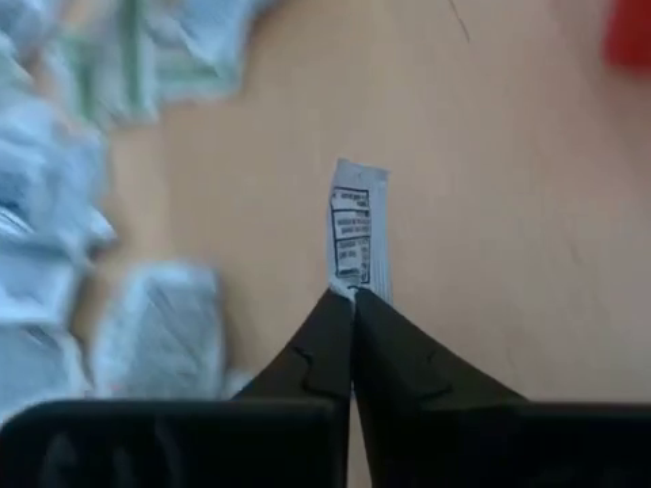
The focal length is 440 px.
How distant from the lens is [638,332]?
0.381ft

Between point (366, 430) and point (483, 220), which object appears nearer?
point (366, 430)

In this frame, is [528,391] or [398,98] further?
[398,98]

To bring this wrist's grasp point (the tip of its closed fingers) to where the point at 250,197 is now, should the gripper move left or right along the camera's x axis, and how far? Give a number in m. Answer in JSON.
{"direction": "left", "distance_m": 0.032}

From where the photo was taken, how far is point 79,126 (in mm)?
169

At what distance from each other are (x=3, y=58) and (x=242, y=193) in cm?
13.0

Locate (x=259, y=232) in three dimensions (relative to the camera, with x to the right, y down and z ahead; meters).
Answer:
(-0.022, -0.004, 0.146)

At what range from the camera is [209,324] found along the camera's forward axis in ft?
0.42

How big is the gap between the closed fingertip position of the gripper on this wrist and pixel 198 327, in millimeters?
48

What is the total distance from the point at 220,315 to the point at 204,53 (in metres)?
0.10

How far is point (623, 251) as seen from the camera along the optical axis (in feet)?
0.40

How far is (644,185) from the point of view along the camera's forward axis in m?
0.13

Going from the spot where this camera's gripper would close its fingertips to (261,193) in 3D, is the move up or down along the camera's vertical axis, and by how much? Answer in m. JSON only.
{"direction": "up", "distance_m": 0.037}

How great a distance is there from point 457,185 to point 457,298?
0.116ft

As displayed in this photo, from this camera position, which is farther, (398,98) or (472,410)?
(398,98)

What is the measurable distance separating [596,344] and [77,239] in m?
0.16

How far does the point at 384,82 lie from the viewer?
0.15 meters

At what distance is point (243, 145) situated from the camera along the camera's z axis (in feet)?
0.52

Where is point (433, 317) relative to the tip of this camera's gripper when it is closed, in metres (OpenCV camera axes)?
(0.025, 0.002, 0.019)

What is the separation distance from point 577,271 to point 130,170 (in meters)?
0.15

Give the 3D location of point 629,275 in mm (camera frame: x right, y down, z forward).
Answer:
(82, 9, 121)

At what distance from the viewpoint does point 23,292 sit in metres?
0.14

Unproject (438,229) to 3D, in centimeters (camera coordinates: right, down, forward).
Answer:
(3.4, -0.4, 13.5)

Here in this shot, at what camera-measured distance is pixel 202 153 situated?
0.521 feet

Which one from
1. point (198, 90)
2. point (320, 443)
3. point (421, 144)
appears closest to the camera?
point (320, 443)

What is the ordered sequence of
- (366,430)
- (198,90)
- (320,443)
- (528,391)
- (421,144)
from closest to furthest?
(320,443) → (366,430) → (528,391) → (421,144) → (198,90)
